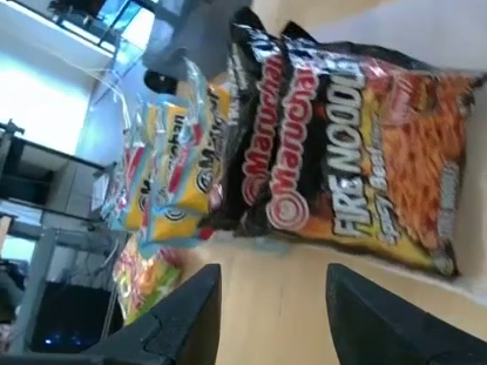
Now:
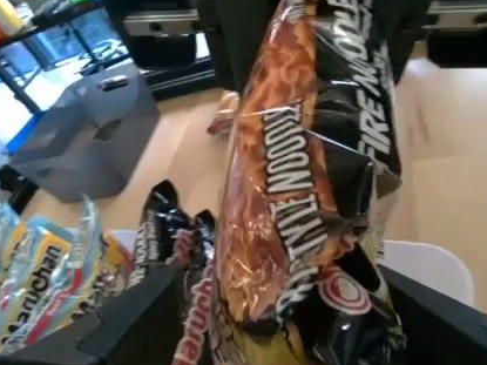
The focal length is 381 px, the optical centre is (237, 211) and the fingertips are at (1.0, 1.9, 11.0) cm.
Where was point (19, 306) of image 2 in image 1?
[166, 168]
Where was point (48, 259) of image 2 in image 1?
[177, 127]
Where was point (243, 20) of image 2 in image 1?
out of view
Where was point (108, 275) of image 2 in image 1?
[221, 123]
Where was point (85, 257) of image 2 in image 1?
[198, 113]
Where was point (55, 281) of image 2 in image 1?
[182, 139]
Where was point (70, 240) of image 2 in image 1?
[187, 105]
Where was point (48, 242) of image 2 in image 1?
[174, 112]
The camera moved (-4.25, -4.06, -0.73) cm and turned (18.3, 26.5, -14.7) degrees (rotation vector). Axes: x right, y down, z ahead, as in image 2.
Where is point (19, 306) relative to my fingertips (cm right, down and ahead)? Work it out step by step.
Same point in image 1: (166, 168)
Lens distortion: small
With the camera's turn undone = (166, 168) rotated by (-18.3, -26.5, 14.7) degrees = (-51, 249)
Disparity in x = -51 - 19 = -70 px
Pixels from centre = -51 - 237 = -288 px
Depth = (focal length · move right - pixels from centre · move ahead) / disparity = (381 · (-4.25) - (-288) · (-0.73)) / (-70) = (-1619.25 - 210.24) / (-70) = -1829.49 / (-70) = 26.1 cm
Right of the camera ≈ -15.1 cm
Down from the camera ≈ 6.6 cm
From the fingertips = (right, down, depth) - fingertips = (-15.1, 6.6, 26.1) - (1.0, 1.9, 11.0) = (-16.1, 4.7, 15.1) cm
Would the fingertips close on that exact spot? no
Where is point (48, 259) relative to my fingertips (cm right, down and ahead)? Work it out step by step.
Same point in image 1: (177, 127)
Lens distortion: small
With the camera's turn undone = (177, 127) rotated by (-18.3, -26.5, 14.7) degrees = (-15, 207)
Disparity in x = -15 - 48 = -63 px
Pixels from centre = -15 - 237 = -252 px
Depth = (focal length · move right - pixels from centre · move ahead) / disparity = (381 · (-4.25) - (-252) · (-0.73)) / (-63) = (-1619.25 - 183.96) / (-63) = -1803.21 / (-63) = 28.6 cm
Right of the camera = (x - centre x) · depth / focal length = (48 - 237) · 28.6 / 381 = -14.2 cm
Down from the camera = (y - centre y) · depth / focal length = (259 - 211) · 28.6 / 381 = 3.6 cm
From the fingertips = (right, down, depth) - fingertips = (-14.2, 3.6, 28.6) - (1.0, 1.9, 11.0) = (-15.2, 1.7, 17.6) cm
Would the fingertips close on that exact spot? no
